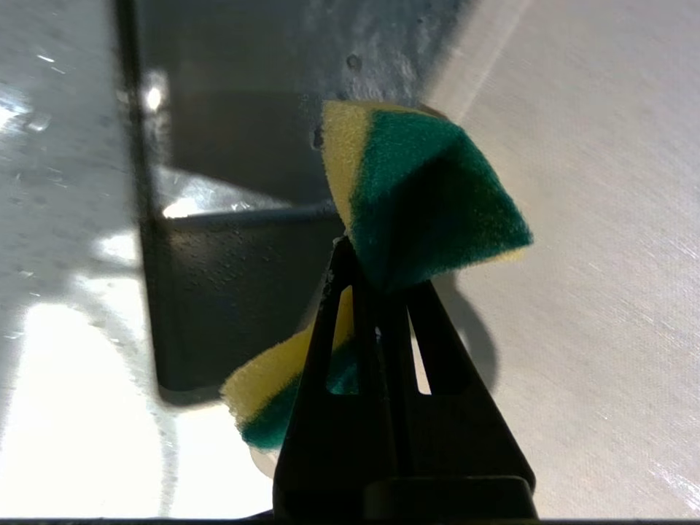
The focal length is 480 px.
(1) Which is at less depth: the spot at (x=255, y=502) or the spot at (x=135, y=242)?
A: the spot at (x=255, y=502) B: the spot at (x=135, y=242)
Solution: B
(2) Which sits closer to the camera, the spot at (x=256, y=489) or the spot at (x=134, y=306), in this frame?
A: the spot at (x=256, y=489) B: the spot at (x=134, y=306)
Solution: B
